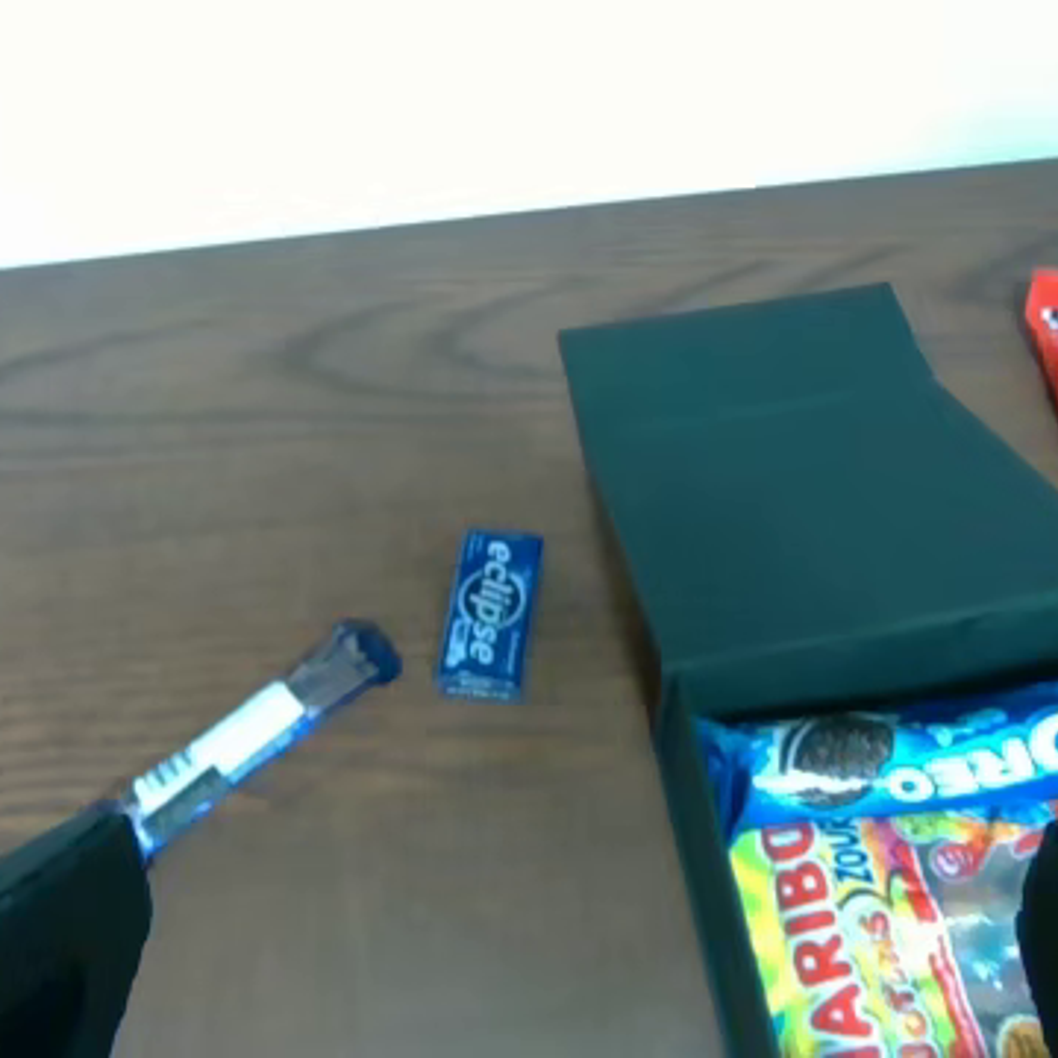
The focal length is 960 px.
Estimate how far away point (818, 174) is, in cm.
62.9
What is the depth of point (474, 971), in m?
0.38
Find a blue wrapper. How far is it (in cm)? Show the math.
Location: (498, 562)
Edge pixels: (476, 696), (502, 533)
Apparent size = √((502 − 476)² + (696 − 533)²) = 165 px
True size ≈ 7.8 cm
Depth = focal length × true size ÷ apparent size = 960 × 7.8 ÷ 165 = 45.4 cm
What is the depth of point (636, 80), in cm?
56.0
